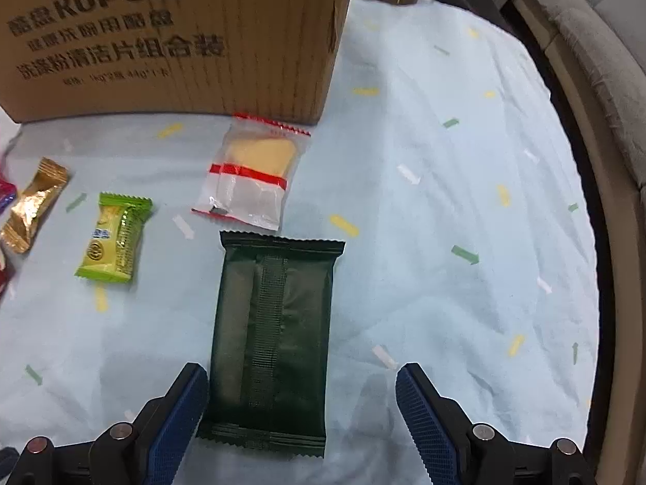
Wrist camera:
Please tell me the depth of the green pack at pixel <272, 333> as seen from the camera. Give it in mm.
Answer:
125
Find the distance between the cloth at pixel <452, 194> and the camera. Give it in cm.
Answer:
16
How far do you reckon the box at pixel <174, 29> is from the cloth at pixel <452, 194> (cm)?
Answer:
16
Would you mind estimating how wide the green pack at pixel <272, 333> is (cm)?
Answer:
5
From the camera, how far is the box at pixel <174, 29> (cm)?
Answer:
9
